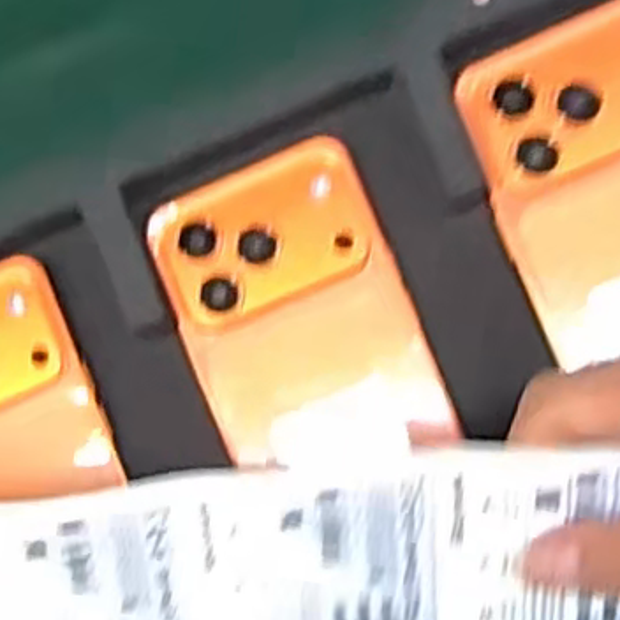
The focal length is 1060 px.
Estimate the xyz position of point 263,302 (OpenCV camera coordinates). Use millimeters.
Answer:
(-16, -2, 371)

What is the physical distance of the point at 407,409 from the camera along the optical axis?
36.0 cm

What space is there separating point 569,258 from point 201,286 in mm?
124

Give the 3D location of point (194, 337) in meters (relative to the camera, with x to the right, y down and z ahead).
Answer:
(-0.040, 0.010, 0.372)

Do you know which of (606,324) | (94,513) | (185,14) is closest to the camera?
(94,513)

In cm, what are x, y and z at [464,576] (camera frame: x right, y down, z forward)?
(4.5, 7.7, 30.3)

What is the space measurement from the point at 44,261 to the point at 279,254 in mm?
85

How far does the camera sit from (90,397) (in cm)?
37.7

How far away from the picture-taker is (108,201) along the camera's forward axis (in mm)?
368

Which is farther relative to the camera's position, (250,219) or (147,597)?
(250,219)

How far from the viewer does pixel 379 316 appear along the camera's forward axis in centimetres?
36.8

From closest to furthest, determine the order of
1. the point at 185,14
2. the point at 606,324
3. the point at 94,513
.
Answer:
the point at 94,513, the point at 606,324, the point at 185,14

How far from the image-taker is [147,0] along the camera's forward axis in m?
0.398

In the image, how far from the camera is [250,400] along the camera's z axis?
14.41 inches

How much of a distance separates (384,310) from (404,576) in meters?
0.101

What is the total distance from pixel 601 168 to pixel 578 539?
13.9 cm

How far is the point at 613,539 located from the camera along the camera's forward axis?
0.277 metres

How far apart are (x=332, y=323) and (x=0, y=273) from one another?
0.394 ft

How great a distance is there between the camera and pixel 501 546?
11.72 inches

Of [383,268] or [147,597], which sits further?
[383,268]

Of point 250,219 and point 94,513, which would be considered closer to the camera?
point 94,513

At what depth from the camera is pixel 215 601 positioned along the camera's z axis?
11.70 inches

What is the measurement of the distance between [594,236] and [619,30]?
2.62 inches
